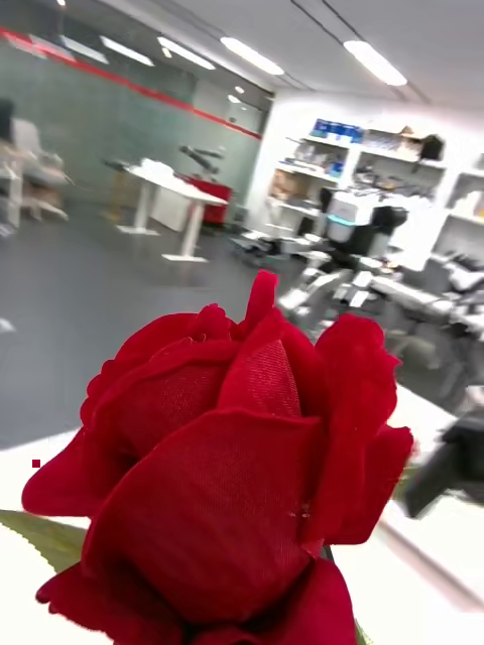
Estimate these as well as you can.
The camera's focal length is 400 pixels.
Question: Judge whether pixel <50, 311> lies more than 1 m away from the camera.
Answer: yep

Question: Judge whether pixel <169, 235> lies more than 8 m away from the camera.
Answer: nope

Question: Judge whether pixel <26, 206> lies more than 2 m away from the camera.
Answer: yep

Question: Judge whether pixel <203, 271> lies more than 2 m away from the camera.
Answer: yep

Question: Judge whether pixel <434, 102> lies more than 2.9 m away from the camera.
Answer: yep

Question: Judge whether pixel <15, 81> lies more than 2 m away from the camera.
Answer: yep

